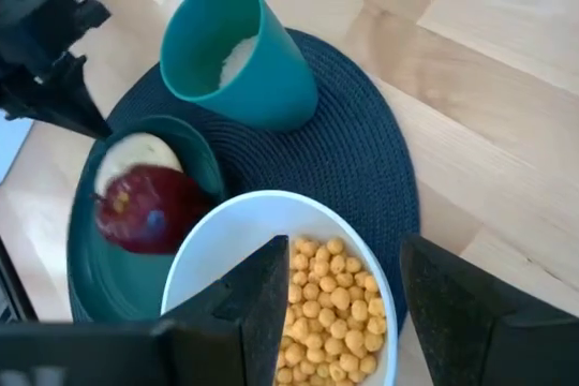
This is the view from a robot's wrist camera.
[request] Distance from the jaw tips to the red fruit along the approach axis, in m? Return JSON.
[reply] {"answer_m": 0.132}
[request] How far is the teal plate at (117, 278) laterally from where the fingertips are, in m? Return JSON. Positive means right.
[reply] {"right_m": -0.208}
[request] Measure the sideways offset of the red fruit from the jaws. Measure in m. Return JSON. Use signs: + is right.
[reply] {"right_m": -0.122}
